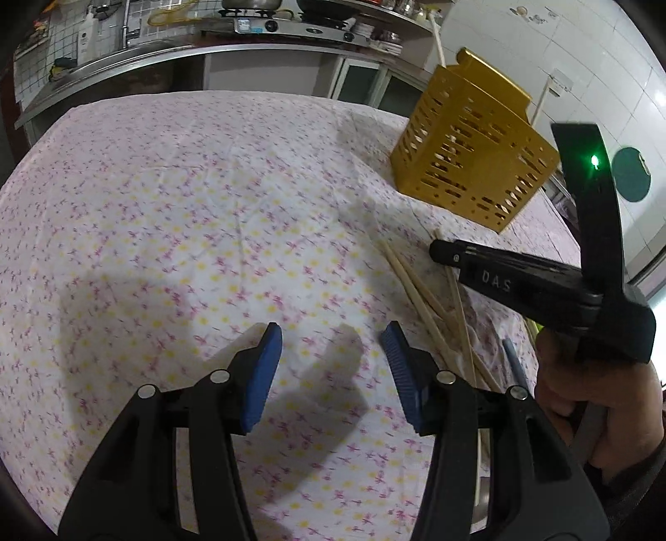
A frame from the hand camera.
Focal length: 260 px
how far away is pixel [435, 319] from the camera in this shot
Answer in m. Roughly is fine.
0.16

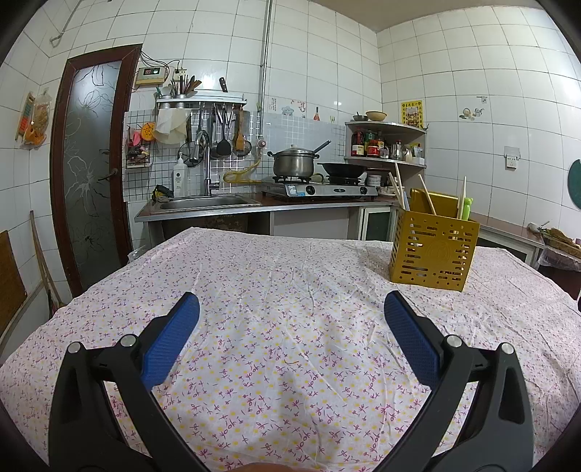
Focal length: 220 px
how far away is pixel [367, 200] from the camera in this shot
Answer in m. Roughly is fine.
1.38

